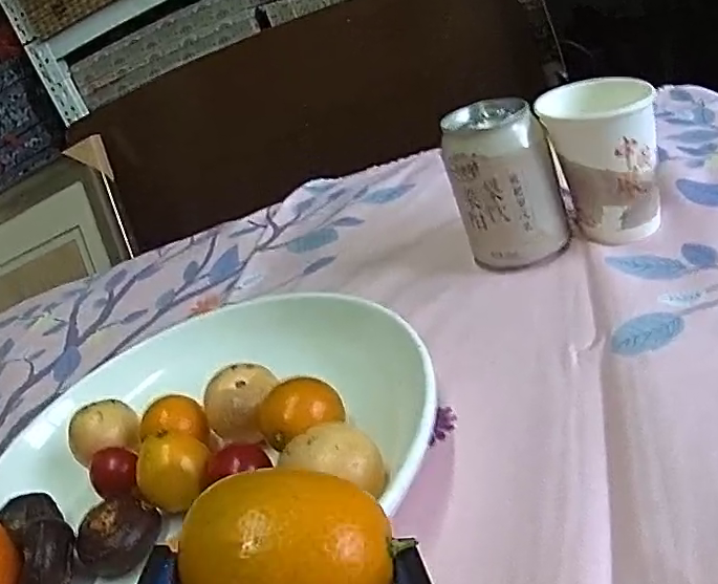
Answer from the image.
**Question:** How far are the surface at (198, 440) and the surface at (558, 434) from each other? Answer in centimetres. No need to be exact. Spell it out.
**Answer:** sixteen centimetres

**Question:** Tell me the distance from the camera to the surface at (139, 392). Answer in centimetres. No need to be exact. Spell it out.
**Answer:** thirty-seven centimetres

**Question:** How much more distant than the surface at (198, 440) is the surface at (648, 232)? Answer in centimetres. No need to be exact. Spell it out.
**Answer:** eight centimetres

**Question:** Answer this for the image: the surface at (662, 411) closer to the camera than the surface at (551, 271)?
**Answer:** yep

**Question:** Estimate the camera's range to the surface at (492, 566). Answer in centimetres. No need to be exact. Spell it out.
**Answer:** twenty-one centimetres

**Question:** Find the depth of the surface at (558, 434). Answer in centimetres. No need to be exact. Spell it out.
**Answer:** twenty-five centimetres

